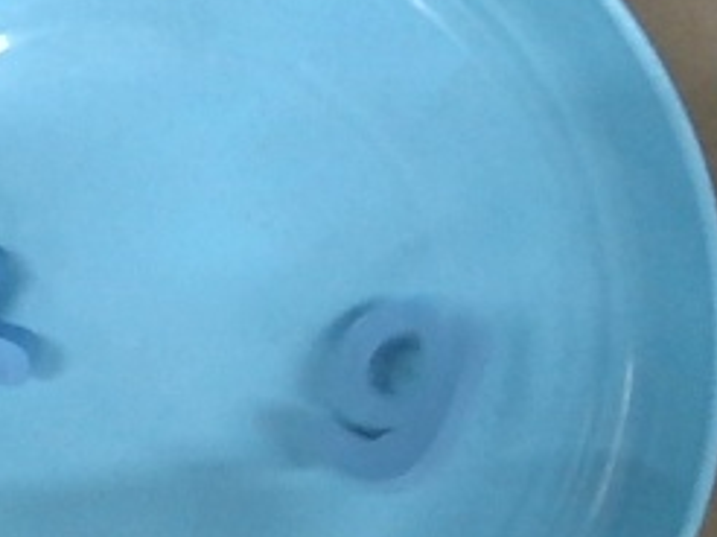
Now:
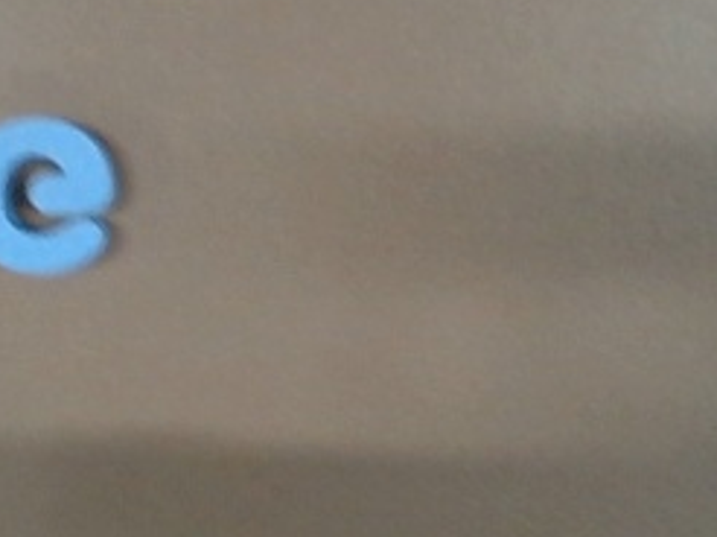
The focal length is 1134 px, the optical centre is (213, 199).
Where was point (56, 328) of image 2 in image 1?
out of view
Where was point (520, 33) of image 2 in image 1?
out of view
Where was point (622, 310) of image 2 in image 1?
out of view
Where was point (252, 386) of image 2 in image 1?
out of view
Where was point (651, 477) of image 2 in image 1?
out of view
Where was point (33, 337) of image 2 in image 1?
out of view
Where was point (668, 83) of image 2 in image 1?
out of view
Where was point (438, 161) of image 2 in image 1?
out of view
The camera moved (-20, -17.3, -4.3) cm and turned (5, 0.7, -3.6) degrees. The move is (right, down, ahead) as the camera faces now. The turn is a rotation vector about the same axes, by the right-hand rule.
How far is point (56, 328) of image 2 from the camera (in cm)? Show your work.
Match in image 1: out of view, so can't triangulate
Depth ≈ 24.0 cm
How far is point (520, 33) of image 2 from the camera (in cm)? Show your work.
Match in image 1: out of view, so can't triangulate
Depth ≈ 23.1 cm
